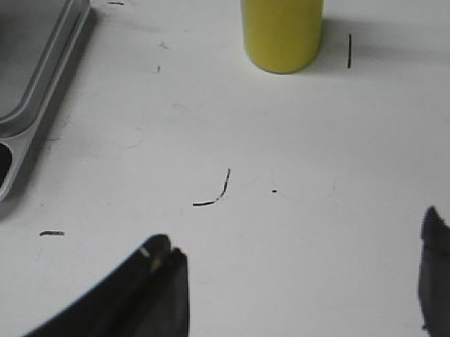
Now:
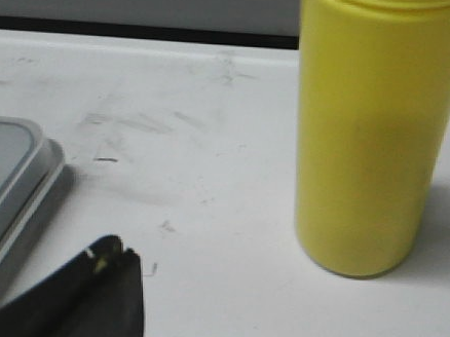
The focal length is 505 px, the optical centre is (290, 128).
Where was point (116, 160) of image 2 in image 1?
[123, 4]
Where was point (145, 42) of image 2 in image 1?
out of view
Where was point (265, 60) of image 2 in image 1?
out of view
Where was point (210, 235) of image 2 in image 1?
[191, 51]
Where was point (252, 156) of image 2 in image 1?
[216, 1]
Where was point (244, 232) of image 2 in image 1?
[212, 49]
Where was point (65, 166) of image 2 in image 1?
[91, 8]
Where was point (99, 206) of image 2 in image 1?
[116, 34]
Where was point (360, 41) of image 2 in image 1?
out of view
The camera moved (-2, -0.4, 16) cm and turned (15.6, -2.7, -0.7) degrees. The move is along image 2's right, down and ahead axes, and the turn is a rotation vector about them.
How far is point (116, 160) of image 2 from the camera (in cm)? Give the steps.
Match in image 1: (123, 4)
Lens distortion: small
Without the rotation = (123, 4) rotated by (-15.6, 2.7, 0.7) degrees = (154, 143)
Disparity in x = 154 − 116 = 38 px
Pixels from centre = 154 − 290 = -136 px
Depth = (focal length × move right − pixels from centre × move ahead) ÷ disparity = (505 × (-2) − (-136) × 16) ÷ 38 = (-1010 − (-2176)) ÷ 38 = 1166 ÷ 38 = 30.7 cm
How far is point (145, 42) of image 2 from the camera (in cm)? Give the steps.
Match in image 1: out of view, so can't triangulate
Depth ≈ 40.1 cm
